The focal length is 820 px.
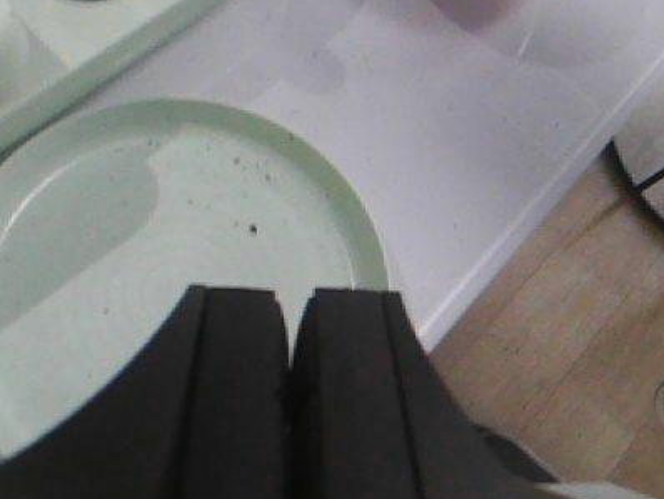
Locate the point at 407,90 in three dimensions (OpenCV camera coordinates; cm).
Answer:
(4.0, -8.4, 42.8)

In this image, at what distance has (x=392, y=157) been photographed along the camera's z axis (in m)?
0.41

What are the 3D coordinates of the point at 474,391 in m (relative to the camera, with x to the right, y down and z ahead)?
(0.202, 0.199, 1.208)

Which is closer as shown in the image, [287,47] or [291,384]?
[291,384]

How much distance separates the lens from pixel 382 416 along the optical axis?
0.09 metres

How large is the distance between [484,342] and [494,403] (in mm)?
84

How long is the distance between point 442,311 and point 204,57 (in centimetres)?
17.2

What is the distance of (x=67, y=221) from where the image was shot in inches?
14.02

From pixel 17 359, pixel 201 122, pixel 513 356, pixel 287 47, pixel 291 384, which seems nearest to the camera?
pixel 291 384

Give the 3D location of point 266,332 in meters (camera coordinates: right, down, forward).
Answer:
(-0.008, 0.010, 0.105)

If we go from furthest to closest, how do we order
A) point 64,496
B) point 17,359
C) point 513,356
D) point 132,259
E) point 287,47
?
1. point 513,356
2. point 287,47
3. point 132,259
4. point 17,359
5. point 64,496

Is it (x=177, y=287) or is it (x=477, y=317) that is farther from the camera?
(x=477, y=317)

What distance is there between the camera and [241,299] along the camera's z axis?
112mm

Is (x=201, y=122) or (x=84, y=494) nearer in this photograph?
(x=84, y=494)

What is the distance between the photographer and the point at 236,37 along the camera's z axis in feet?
1.36

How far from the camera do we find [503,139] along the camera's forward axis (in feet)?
1.41

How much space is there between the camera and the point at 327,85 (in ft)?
1.37

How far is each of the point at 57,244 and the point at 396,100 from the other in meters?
0.18

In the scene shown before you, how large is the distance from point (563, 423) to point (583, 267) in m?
0.24

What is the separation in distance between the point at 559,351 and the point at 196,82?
3.204ft

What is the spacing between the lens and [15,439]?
0.32m

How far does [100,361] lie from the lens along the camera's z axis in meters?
0.34
